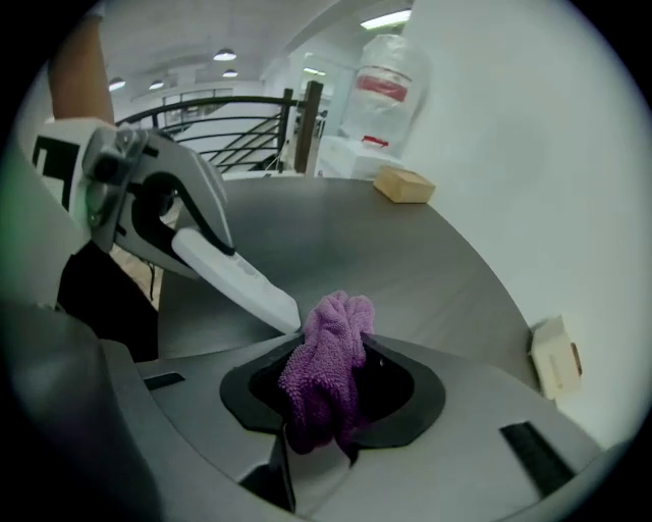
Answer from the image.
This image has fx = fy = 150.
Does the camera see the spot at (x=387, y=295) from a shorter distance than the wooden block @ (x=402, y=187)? yes
